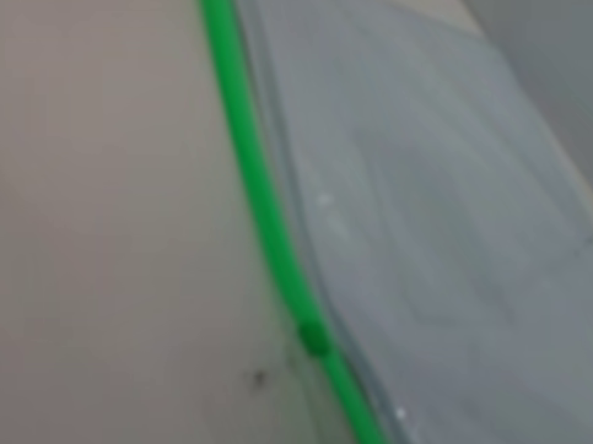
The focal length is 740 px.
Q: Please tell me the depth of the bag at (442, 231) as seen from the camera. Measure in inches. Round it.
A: 12
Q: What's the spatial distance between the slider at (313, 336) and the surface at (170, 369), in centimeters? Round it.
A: 5
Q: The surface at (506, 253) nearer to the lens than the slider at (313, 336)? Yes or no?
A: No.
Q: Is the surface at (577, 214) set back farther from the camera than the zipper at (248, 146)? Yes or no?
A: Yes.
